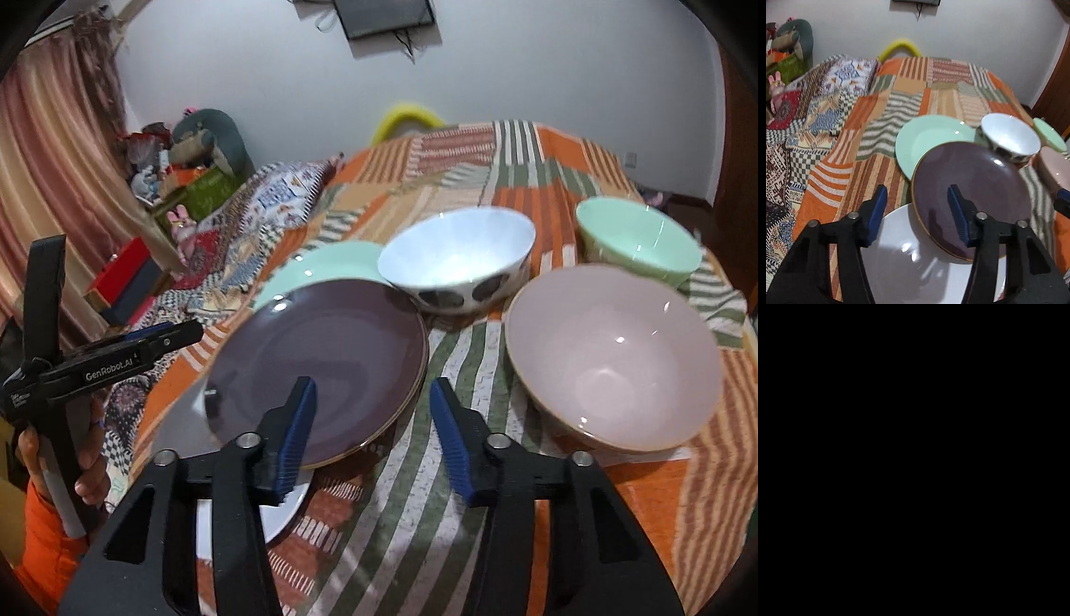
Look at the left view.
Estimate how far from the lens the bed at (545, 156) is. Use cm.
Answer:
Depth: 42.6 cm.
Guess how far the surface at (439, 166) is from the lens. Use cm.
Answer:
Looks like 55.9 cm.
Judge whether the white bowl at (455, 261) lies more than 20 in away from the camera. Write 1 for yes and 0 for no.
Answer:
0
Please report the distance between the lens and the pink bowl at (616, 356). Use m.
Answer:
0.158 m, roughly.
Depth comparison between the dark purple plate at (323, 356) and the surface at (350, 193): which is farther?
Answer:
Probably the surface at (350, 193).
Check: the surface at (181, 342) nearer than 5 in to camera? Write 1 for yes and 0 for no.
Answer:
0
